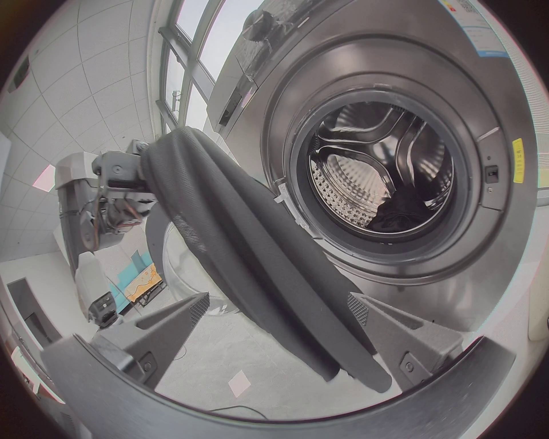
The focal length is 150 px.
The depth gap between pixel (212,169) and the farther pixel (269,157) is 208 mm.
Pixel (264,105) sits 234 mm from the camera.
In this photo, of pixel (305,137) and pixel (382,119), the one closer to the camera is pixel (305,137).
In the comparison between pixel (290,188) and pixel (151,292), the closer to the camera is pixel (290,188).
